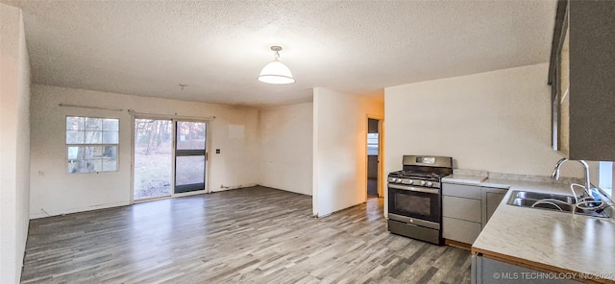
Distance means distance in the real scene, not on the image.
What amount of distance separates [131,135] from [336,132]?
440 cm

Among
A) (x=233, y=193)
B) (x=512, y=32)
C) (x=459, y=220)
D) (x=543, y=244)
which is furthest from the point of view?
(x=233, y=193)

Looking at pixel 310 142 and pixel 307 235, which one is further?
pixel 310 142

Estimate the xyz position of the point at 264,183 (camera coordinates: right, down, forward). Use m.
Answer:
(-1.28, 1.25, 7.90)

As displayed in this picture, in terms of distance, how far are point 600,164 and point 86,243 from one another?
6.00 m

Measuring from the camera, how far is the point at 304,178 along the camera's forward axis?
6883 mm

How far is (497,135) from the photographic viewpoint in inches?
141

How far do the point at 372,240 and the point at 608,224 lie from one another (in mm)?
2416

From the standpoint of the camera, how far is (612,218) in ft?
5.70

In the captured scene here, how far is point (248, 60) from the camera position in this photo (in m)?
3.27

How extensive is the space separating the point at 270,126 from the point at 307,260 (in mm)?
5131

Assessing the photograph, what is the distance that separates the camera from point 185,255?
3150 mm

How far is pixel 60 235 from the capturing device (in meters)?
3.78

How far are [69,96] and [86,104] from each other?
0.28 m

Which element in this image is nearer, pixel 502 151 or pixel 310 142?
pixel 502 151

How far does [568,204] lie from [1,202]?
14.4 feet

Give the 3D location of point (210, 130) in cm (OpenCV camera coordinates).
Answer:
(-255, -29, 698)

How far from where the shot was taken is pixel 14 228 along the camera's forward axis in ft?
6.70

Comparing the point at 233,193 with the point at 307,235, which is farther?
the point at 233,193

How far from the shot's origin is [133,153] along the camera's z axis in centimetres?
573

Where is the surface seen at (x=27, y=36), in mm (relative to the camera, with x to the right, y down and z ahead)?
(-2699, -1014, 2545)

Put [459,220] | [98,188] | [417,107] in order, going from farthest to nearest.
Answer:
[98,188], [417,107], [459,220]

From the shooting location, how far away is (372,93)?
533 centimetres
